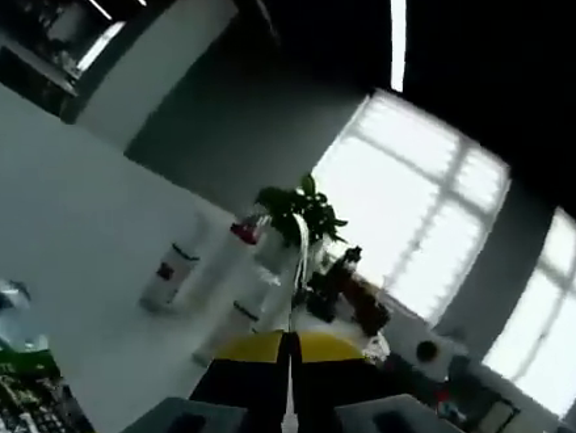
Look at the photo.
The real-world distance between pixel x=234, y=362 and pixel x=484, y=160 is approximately 289.9cm.
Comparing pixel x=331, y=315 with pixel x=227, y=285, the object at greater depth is pixel x=331, y=315.
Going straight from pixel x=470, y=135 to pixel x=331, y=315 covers 248.0cm.
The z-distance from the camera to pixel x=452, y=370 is 23.3cm.
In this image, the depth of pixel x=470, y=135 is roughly 225.3cm.
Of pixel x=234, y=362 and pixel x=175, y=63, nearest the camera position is pixel x=234, y=362.
